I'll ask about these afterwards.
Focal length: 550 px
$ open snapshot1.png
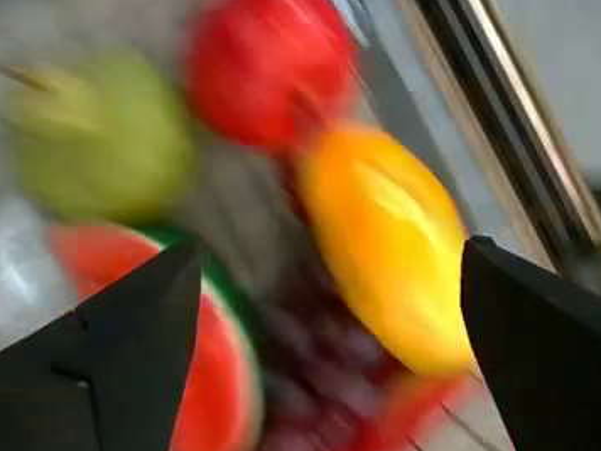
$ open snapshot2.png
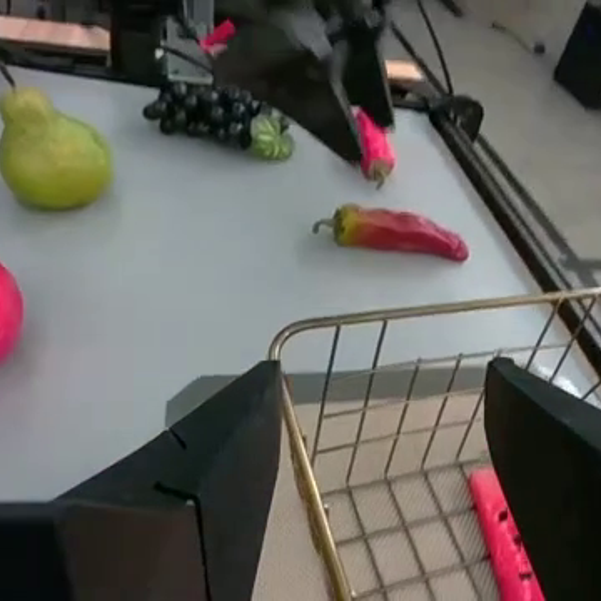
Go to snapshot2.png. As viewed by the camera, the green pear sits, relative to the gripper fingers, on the left.
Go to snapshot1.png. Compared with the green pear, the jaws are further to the right in the image.
